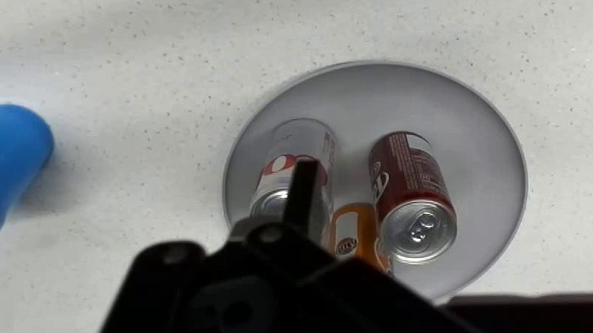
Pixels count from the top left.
Prompt: Grasp planning: width of the red can at [410, 176]?
Response: About 5.2 centimeters

Prompt: How much distance lies between the orange can at [355, 231] and the silver can at [301, 142], point to point?
Response: About 9.5 centimeters

